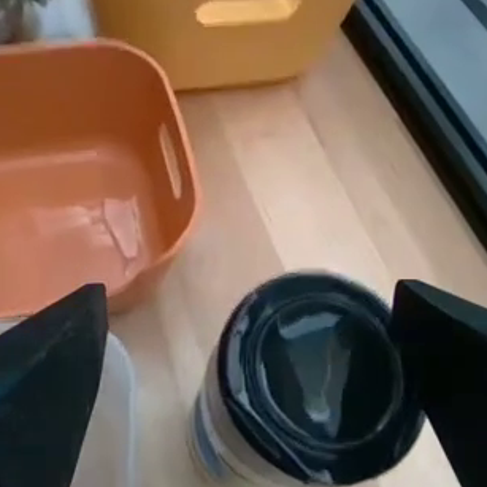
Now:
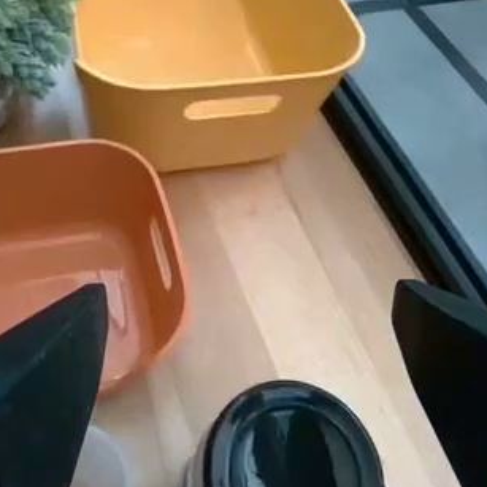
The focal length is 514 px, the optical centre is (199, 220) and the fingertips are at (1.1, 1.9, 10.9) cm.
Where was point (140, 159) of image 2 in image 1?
[150, 61]
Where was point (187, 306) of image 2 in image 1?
[198, 212]
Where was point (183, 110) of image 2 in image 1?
[195, 12]
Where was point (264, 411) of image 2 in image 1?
[281, 306]
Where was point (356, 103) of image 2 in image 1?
[383, 22]
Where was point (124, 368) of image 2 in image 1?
[131, 275]
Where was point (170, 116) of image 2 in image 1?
[182, 19]
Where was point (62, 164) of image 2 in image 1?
[67, 68]
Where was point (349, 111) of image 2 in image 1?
[376, 30]
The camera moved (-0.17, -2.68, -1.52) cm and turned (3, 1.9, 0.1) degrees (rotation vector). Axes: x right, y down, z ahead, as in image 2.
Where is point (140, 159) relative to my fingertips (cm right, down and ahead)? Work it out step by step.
In image 1: (150, 61)
Lens distortion: small
Corrected for the turn = (150, 61) rotated by (-3, -1.9, -0.1) degrees = (133, 90)
Shift in y = 90 - 159 = -69 px
Pixels from centre = 90 - 220 = -130 px
Depth = (focal length * move down - pixels from centre * move ahead) / shift = (514 * (-2.68) - (-130) * (-1.52)) / (-69) = (-1377.52 - 197.6) / (-69) = -1575.12 / (-69) = 22.8 cm
Right of the camera = (x - centre x) * depth / focal length = (140 - 199) * 22.8 / 514 = -2.6 cm
Down from the camera = (y - centre y) * depth / focal length = (159 - 220) * 22.8 / 514 = -2.7 cm
Offset = (right, down, depth) - fingertips = (-2.6, -2.7, 22.8) - (1.1, 1.9, 10.9) = (-3.7, -4.6, 11.9) cm
Between the fingers? no
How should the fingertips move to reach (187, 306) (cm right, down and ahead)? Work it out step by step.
In image 1: (198, 212)
Lens distortion: small
Corrected for the turn = (198, 212) rotated by (-3, -1.9, -0.1) degrees = (181, 239)
Shift in y = 239 - 306 = -67 px
Pixels from centre = 239 - 220 = 19 px
Depth = (focal length * move down - pixels from centre * move ahead) / shift = (514 * (-2.68) - 19 * (-1.52)) / (-67) = (-1377.52 - (-28.88)) / (-67) = -1348.64 / (-67) = 20.1 cm
Right of the camera = (x - centre x) * depth / focal length = (187 - 199) * 20.1 / 514 = -0.5 cm
Down from the camera = (y - centre y) * depth / focal length = (306 - 220) * 20.1 / 514 = 3.4 cm
Offset = (right, down, depth) - fingertips = (-0.5, 3.4, 20.1) - (1.1, 1.9, 10.9) = (-1.6, 1.5, 9.2) cm
Between the fingers? no
